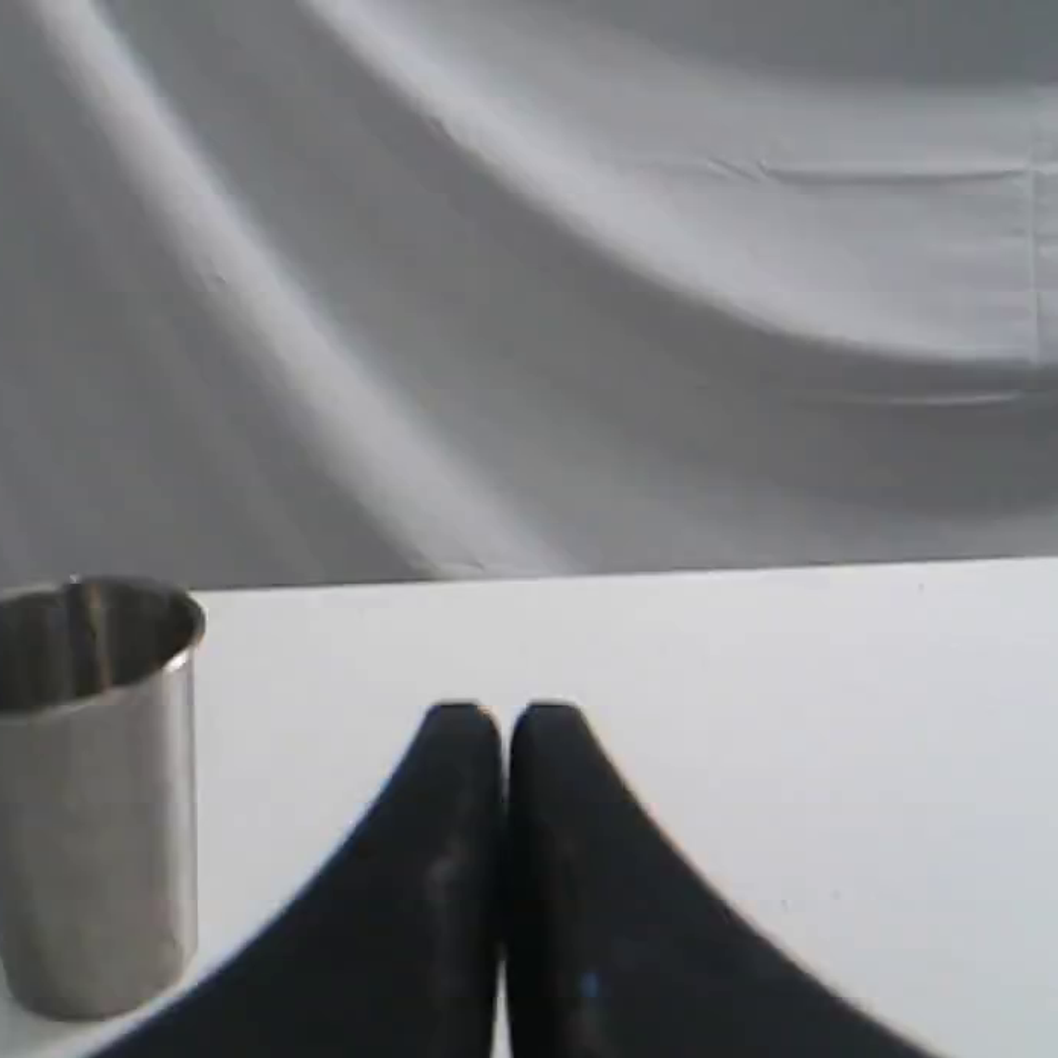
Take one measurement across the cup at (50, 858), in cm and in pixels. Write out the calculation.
Real size ≈ 13.7 cm
Endpoints: (50, 586), (50, 1016)
Size in pixels = 1016 − 586 = 430 px
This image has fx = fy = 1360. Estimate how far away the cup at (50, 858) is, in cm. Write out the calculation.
Depth = focal length × real size ÷ size in pixels = 1360 × 13.7 ÷ 430 = 43.3 cm
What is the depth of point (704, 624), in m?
0.693
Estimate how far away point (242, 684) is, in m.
0.634
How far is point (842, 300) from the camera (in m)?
1.343
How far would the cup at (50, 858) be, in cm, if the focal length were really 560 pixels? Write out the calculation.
Depth = focal length × real size ÷ size in pixels = 560 × 13.7 ÷ 430 = 17.8 cm
